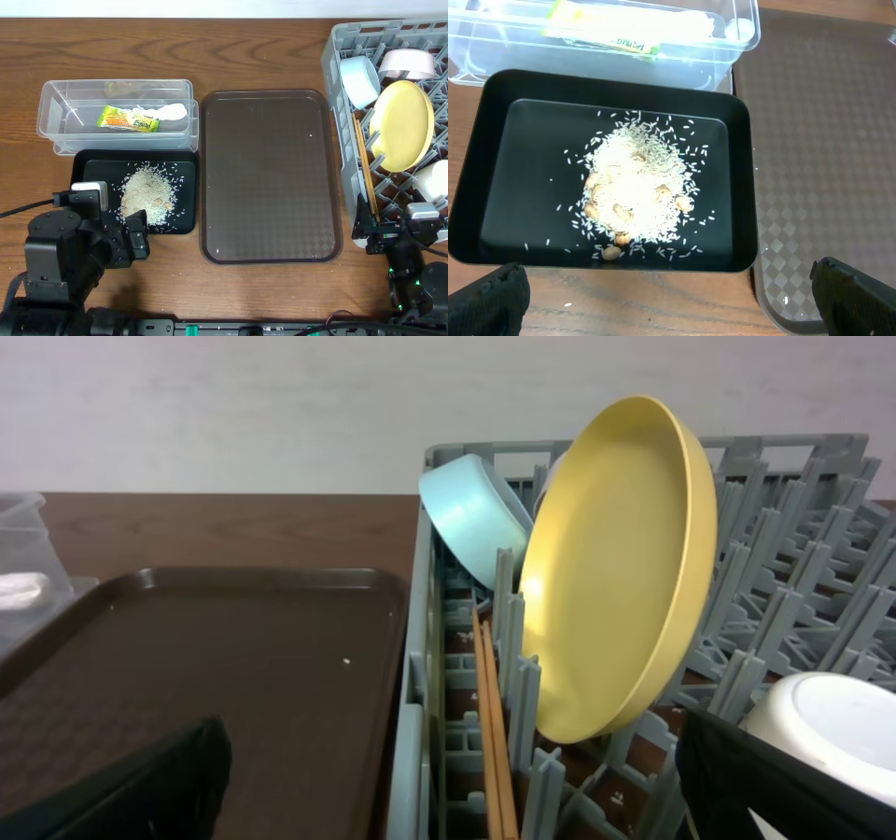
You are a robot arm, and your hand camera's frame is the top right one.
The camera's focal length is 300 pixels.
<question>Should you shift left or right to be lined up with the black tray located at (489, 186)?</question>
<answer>Left.</answer>
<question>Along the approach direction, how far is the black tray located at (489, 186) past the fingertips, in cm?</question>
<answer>18.6 cm.</answer>
